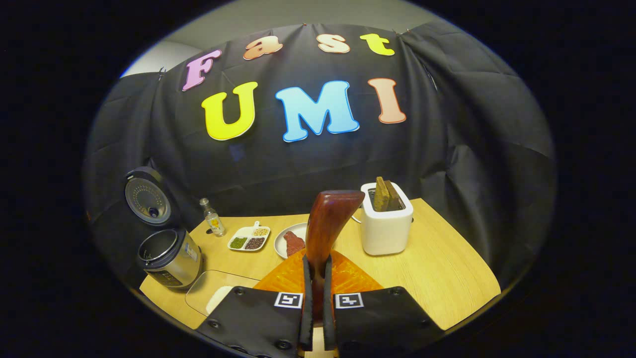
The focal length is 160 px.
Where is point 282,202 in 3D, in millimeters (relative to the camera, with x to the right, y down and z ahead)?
(-187, 125, 819)

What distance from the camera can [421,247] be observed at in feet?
1.15

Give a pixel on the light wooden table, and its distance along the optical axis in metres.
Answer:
(437, 268), 0.255 metres

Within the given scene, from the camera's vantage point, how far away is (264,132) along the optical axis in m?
0.72

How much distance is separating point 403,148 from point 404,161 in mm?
78

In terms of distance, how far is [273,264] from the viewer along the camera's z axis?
0.41 meters

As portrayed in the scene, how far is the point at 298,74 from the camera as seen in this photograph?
642 mm

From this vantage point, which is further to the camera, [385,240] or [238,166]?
[238,166]

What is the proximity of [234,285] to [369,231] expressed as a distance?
0.42 m

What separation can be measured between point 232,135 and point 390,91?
0.87 metres

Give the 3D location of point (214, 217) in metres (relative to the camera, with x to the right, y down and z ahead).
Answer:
(-0.445, 0.174, 0.559)

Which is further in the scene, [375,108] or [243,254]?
[375,108]

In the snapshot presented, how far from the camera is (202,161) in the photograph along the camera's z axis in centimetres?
70.4

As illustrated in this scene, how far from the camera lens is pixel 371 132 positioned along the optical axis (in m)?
0.74

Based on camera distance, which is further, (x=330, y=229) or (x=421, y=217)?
(x=421, y=217)

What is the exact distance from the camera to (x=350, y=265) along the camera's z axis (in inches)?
4.09

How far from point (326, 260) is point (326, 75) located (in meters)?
0.88

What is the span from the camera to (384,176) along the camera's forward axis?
31.52 inches
